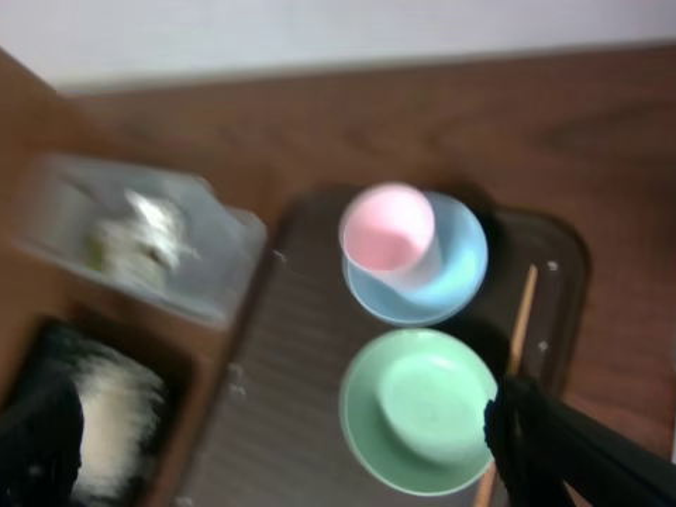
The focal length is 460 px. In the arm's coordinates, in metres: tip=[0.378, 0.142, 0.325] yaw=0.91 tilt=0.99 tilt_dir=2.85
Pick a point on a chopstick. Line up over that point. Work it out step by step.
Chopstick: pixel (486, 483)
Where the gripper would land: (481, 463)
Offset right in the picture ~ 0.002 m
Offset up in the picture ~ -0.014 m
Picture right, in the arm's axes = (cos(yaw), sin(yaw)) = (cos(0.91), sin(0.91)) = (0.614, 0.790)
Picture up, in the arm's axes = (-sin(yaw), cos(yaw)) = (-0.790, 0.614)
Move = offset right * picture right + offset up * picture up = 0.002 * (0.614, 0.790) + (-0.014) * (-0.790, 0.614) = (0.012, -0.007) m
Target = tip + move = (0.378, 0.142) + (0.012, -0.007) = (0.390, 0.135) m
Length of the move = sqrt(0.012**2 + (-0.007)**2) = 0.014 m
Lined up to begin with (within 0.02 m)? 0.014 < 0.02, so yes
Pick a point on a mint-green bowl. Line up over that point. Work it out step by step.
Mint-green bowl: pixel (420, 386)
Where the gripper would land: (481, 463)
Offset right in the picture ~ -0.037 m
Offset up in the picture ~ 0.061 m
Picture right, in the arm's axes = (cos(yaw), sin(yaw)) = (cos(0.91), sin(0.91)) = (0.614, 0.790)
Picture up, in the arm's axes = (-sin(yaw), cos(yaw)) = (-0.790, 0.614)
Move = offset right * picture right + offset up * picture up = -0.037 * (0.614, 0.790) + 0.061 * (-0.790, 0.614) = (-0.071, 0.008) m
Target = tip + move = (0.378, 0.142) + (-0.071, 0.008) = (0.307, 0.150) m
Length of the move = sqrt((-0.071)**2 + 0.008**2) = 0.071 m
Lined up to begin with (within 0.02 m)? 0.071 >= 0.02, so no
